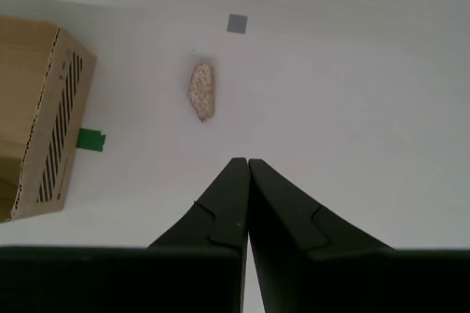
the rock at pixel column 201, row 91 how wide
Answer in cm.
About 3.4 cm

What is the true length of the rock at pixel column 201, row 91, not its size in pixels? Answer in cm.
About 7.4 cm

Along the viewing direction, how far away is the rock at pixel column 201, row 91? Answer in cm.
About 44.7 cm

